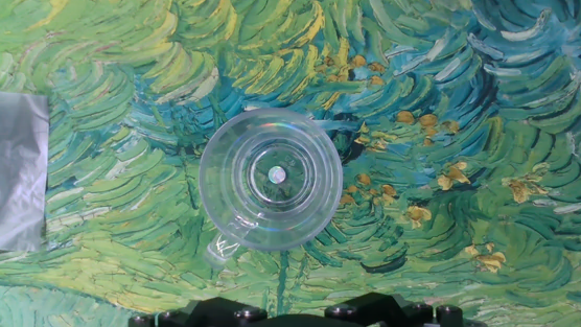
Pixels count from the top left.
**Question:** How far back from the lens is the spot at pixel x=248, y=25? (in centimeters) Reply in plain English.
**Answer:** Seen from the camera, the spot at pixel x=248, y=25 lies at a depth of 39.9 centimeters.

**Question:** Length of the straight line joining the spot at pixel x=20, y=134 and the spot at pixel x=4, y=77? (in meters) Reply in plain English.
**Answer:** Measured point to point, the spot at pixel x=20, y=134 and the spot at pixel x=4, y=77 are 0.054 meters apart.

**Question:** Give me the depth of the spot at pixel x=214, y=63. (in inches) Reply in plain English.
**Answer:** From the lens, the spot at pixel x=214, y=63 is about 15.7 inches away.

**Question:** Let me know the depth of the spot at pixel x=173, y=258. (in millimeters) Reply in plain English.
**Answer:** The distance from the camera to the spot at pixel x=173, y=258 is 396 millimeters.

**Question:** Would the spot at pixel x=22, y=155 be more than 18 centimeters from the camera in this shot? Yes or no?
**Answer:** yes

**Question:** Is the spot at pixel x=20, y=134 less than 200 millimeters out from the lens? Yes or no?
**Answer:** no

